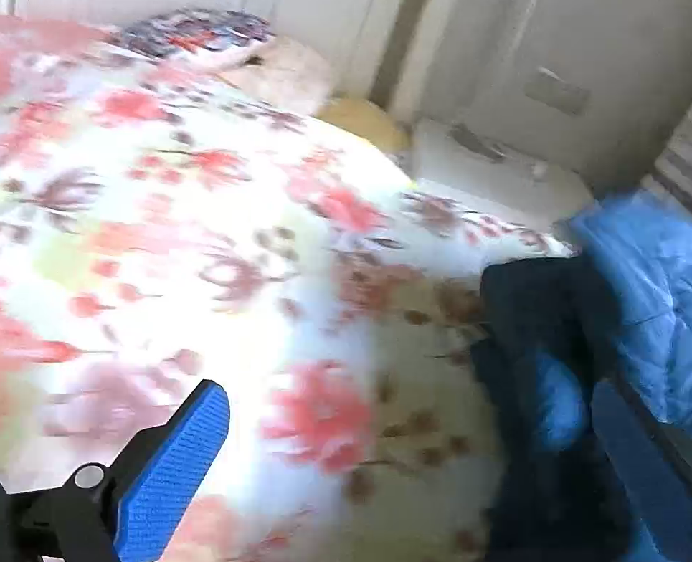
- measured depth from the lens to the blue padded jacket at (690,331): 203mm
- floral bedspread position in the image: (137,245)
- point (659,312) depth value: 206mm
